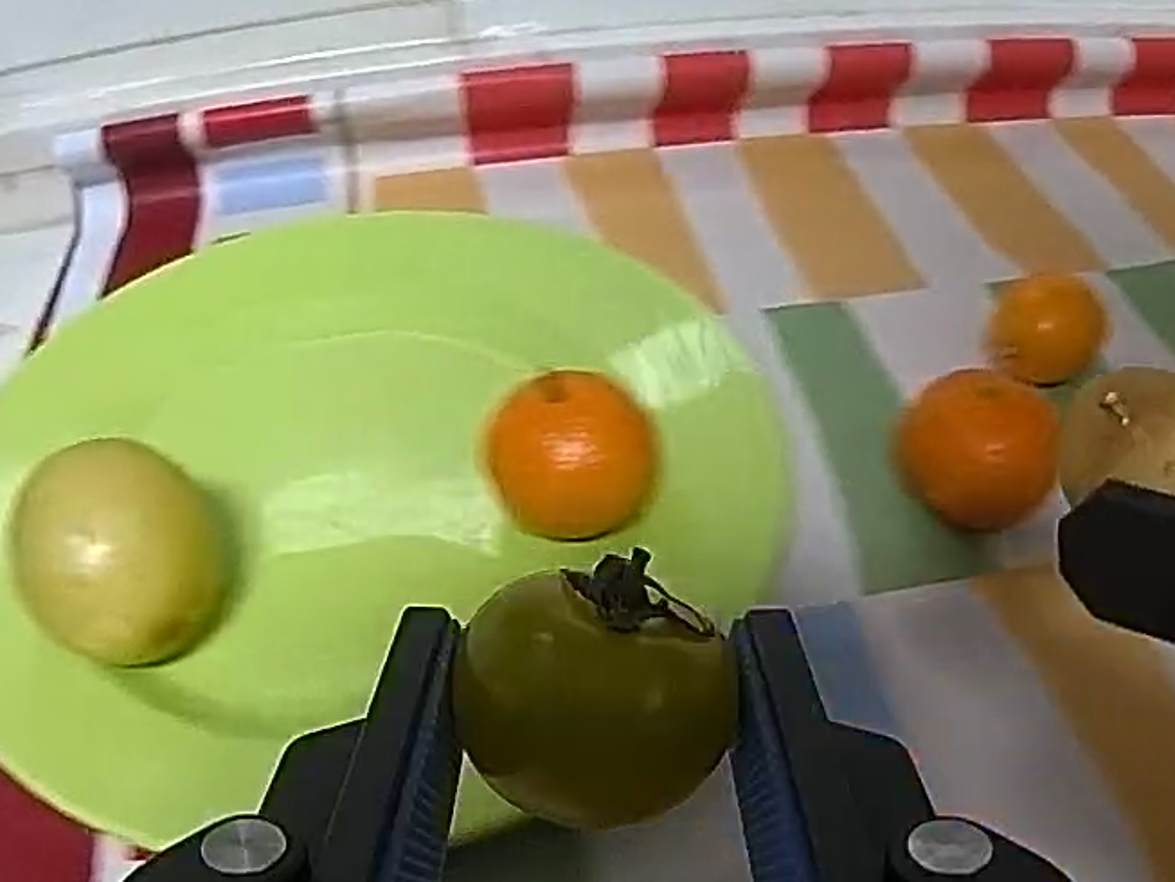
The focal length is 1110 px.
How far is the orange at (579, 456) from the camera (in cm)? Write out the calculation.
True span: about 4.1 cm
Edge pixels: (483, 456), (659, 456)
Apparent span = 659 - 483 = 176 px
Distance from the camera = focal length * true span / apparent span = 1110 * 4.1 / 176 = 25.9 cm
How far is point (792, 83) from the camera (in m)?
0.411
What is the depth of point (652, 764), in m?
0.104
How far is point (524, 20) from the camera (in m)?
0.409
